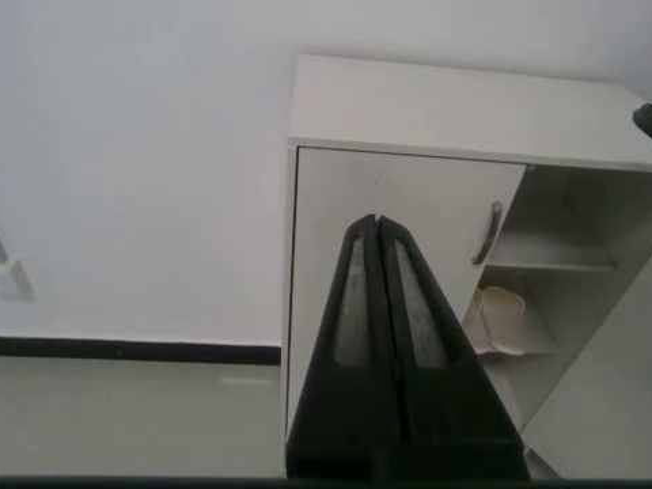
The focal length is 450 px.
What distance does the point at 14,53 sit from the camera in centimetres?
66.2

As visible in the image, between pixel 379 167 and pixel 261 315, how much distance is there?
64.8 cm

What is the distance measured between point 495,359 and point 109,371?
2.986 ft

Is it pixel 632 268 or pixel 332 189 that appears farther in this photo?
pixel 632 268

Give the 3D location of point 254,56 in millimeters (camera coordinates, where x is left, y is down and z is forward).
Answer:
(107, -281, 668)

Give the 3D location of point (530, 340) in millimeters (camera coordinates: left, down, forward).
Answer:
(-385, 181, 821)

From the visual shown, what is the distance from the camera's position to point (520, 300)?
2.790 feet

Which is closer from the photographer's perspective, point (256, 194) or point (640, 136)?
point (640, 136)

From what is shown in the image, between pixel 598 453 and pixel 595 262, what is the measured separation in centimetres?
34.7

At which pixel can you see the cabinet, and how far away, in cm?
(451, 102), 55.2 cm

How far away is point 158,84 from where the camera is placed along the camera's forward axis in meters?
0.69

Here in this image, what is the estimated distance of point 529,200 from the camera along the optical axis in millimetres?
798

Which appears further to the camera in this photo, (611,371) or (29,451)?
(29,451)

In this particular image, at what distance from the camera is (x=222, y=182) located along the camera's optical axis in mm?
798

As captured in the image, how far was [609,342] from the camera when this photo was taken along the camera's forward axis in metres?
0.67

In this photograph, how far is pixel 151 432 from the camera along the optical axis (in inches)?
38.20

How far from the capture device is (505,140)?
18.95 inches

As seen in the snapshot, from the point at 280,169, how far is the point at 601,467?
2.511 feet
